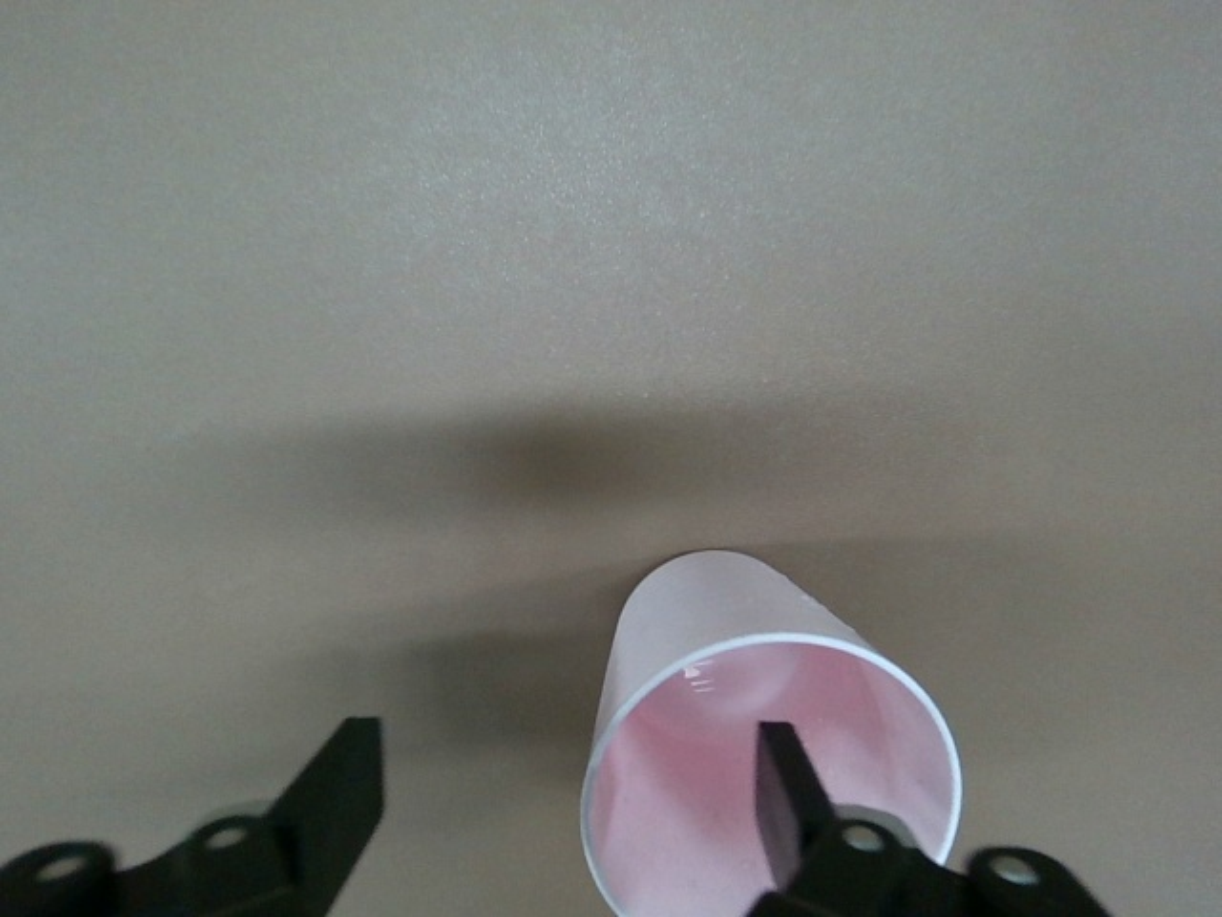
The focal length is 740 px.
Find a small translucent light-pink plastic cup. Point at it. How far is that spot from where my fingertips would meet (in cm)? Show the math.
Where the fingertips would meet: pixel (570, 746), depth ~ 16.4 cm
Small translucent light-pink plastic cup: pixel (722, 648), depth ~ 14.1 cm
Forward = object depth - fingertip depth = 14.1 - 16.4 = -2.3 cm
Right of the fingertips ~ 3.0 cm
Down from the fingertips ~ -2.8 cm
Straight-line distance = sqrt(forward**2 + right**2 + down**2) = sqrt((-2.3)**2 + 3.0**2 + (-2.8)**2) = 4.7 cm
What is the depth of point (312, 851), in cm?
11.9
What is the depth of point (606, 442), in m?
0.212
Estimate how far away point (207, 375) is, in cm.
20.3
